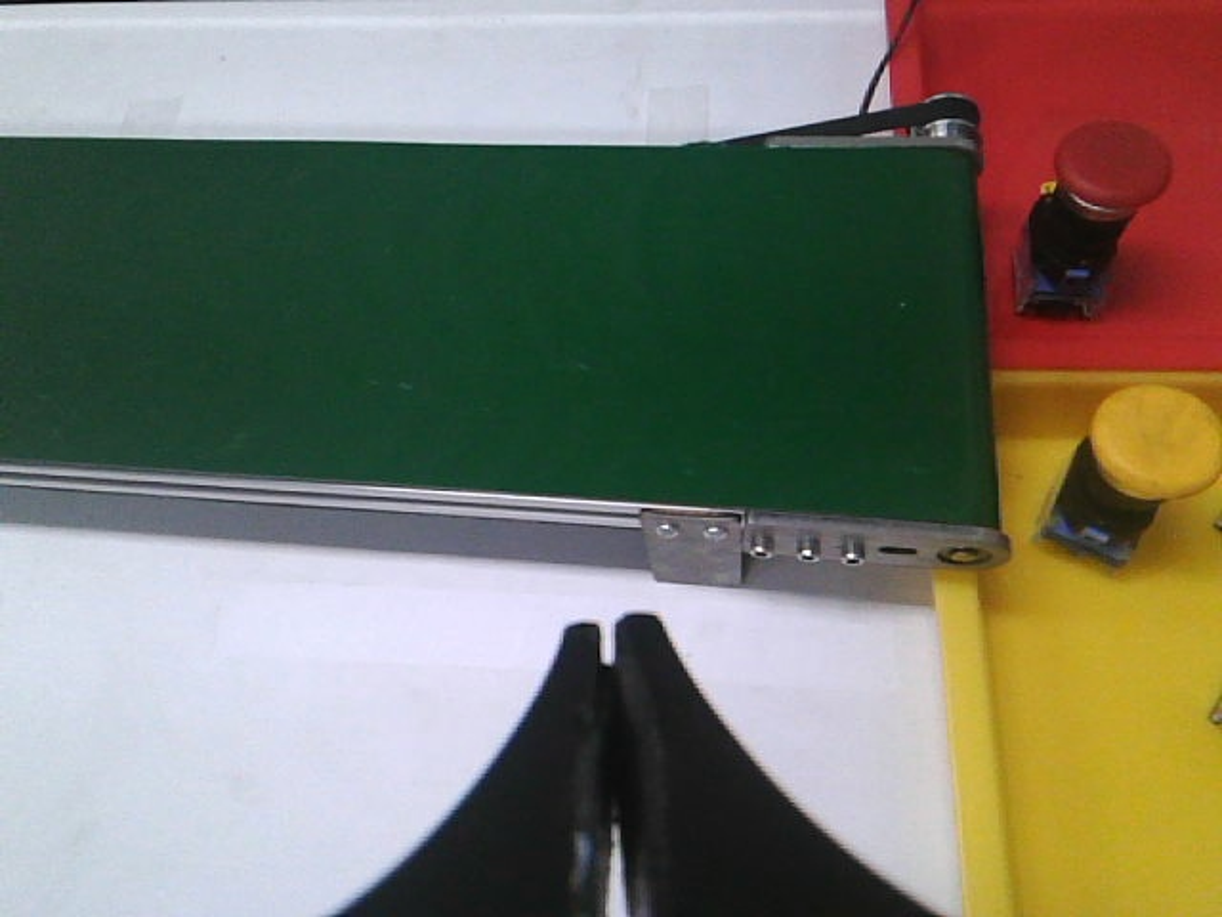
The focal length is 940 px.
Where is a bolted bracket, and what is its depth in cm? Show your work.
Location: (690, 545)
Endpoints: (645, 547), (740, 549)
Size in pixels = sqrt((740 - 645)**2 + (549 - 547)**2) = 95 px
Physical size ~ 3.4 cm
Distance = focal length * physical size / size in pixels = 940 * 3.4 / 95 = 33.6 cm
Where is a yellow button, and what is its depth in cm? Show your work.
Location: (1156, 438)
Endpoints: (1156, 384), (1156, 499)
Size in pixels = 499 - 384 = 115 px
Physical size ~ 3.7 cm
Distance = focal length * physical size / size in pixels = 940 * 3.7 / 115 = 30.2 cm
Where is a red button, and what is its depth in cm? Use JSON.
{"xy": [1114, 163], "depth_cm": 33.4}
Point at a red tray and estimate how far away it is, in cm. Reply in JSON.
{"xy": [1045, 65], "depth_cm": 45.6}
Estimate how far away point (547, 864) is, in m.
0.066
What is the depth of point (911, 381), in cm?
31.4
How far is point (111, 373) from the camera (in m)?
0.351
